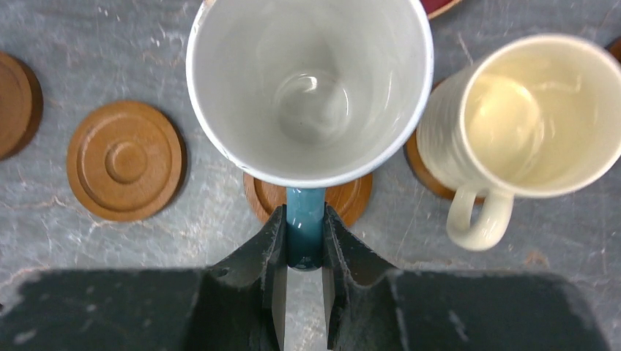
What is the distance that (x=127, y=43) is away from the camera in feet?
0.97

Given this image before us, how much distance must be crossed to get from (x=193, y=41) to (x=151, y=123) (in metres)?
0.21

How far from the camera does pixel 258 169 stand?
103 mm

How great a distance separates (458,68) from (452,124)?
0.378ft

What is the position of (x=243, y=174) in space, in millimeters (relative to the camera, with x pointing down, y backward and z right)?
(-2, -283, -58)

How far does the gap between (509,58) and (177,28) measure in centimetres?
27.3

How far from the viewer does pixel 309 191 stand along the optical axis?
4.70 inches

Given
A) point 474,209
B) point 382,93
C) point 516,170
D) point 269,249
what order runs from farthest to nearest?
point 474,209
point 516,170
point 382,93
point 269,249

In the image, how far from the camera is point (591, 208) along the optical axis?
26.1cm

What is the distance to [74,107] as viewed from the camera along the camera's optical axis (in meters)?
0.30

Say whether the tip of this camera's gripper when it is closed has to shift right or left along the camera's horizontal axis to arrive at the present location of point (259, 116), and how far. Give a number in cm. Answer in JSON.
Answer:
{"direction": "left", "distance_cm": 2.1}

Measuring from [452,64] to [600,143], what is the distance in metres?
0.13

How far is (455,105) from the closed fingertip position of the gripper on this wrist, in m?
0.11

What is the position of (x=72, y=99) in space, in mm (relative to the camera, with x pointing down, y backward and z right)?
(-73, -298, -224)

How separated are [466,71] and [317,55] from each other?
10.5 centimetres

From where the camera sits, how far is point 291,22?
0.416 ft

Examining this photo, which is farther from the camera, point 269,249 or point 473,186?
point 473,186

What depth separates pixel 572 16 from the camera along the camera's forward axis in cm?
26.7

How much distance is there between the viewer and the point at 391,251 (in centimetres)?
27.1

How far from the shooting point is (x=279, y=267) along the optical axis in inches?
3.05

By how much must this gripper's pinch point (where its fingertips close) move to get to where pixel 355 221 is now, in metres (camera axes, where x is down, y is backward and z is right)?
(0.021, -0.116, 0.041)

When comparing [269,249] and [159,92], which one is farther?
[159,92]

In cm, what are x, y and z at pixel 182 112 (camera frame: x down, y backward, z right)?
(-5.8, -28.9, -11.6)

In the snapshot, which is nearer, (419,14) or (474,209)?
(419,14)

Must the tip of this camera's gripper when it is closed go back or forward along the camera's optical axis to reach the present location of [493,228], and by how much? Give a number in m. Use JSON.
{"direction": "forward", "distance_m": 0.038}

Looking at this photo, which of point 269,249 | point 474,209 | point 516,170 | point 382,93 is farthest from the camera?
point 474,209

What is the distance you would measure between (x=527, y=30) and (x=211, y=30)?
286 mm
